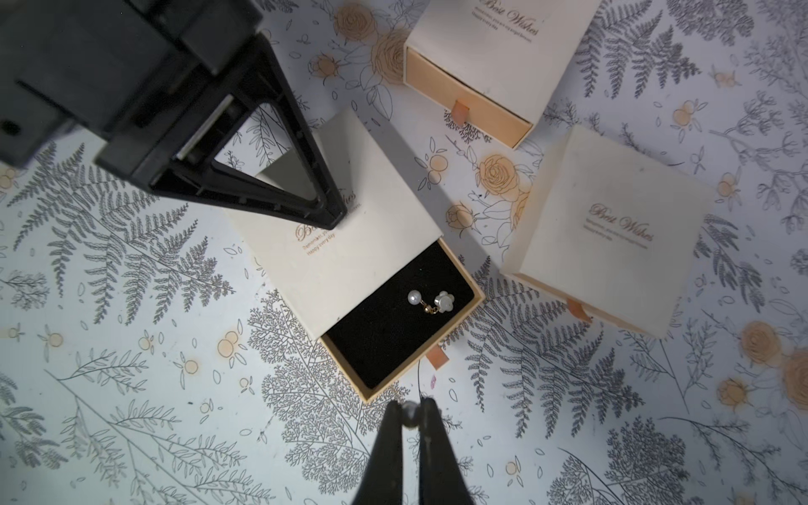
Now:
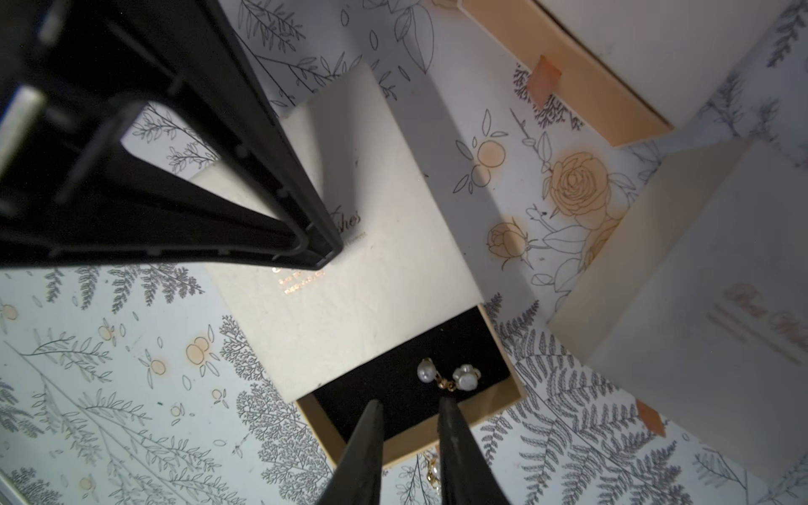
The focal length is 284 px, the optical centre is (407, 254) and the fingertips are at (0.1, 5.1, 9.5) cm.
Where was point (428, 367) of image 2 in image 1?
[415, 294]
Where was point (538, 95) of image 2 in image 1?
[459, 124]
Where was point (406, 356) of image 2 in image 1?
[399, 299]
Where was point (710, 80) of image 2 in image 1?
[544, 98]
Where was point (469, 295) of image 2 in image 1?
[433, 232]
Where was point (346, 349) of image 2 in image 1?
[354, 288]
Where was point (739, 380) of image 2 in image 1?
[617, 266]
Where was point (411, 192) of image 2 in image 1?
[387, 175]
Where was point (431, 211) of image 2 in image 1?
[404, 187]
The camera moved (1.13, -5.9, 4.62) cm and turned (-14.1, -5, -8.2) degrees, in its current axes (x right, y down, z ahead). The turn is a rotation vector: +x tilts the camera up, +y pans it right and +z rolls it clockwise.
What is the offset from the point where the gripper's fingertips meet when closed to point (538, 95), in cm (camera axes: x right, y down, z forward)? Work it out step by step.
In image 1: (459, 124)
Lens distortion: small, but non-square pixels can throw off triangulation
Estimated depth ≈ 11.2 cm
Right of the camera ≈ 5.1 cm
Down from the camera ≈ -5.9 cm
From the fingertips = (right, down, depth) - fingertips = (5.1, -5.9, 11.2) - (0.1, 5.1, 9.5) = (5.0, -11.0, 1.7) cm
Between the fingers? no
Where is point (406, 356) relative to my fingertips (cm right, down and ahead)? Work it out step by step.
In image 1: (399, 299)
Lens distortion: small
Corrected for the turn = (399, 299) rotated by (14.1, 5, 8.2) degrees = (423, 229)
Disparity in y = 229 - 356 = -127 px
Pixels from centre = 229 - 254 = -25 px
Depth = (focal length * move down - pixels from centre * move ahead) / disparity = (284 * (-5.9) - (-25) * 4.62) / (-127) = (-1675.6 - (-115.5)) / (-127) = -1560.1 / (-127) = 12.3 cm
Right of the camera ≈ 0.0 cm
Down from the camera ≈ 4.1 cm
From the fingertips = (right, down, depth) - fingertips = (0.0, 4.1, 12.3) - (0.1, 5.1, 9.5) = (-0.1, -1.0, 2.8) cm
Between the fingers? no
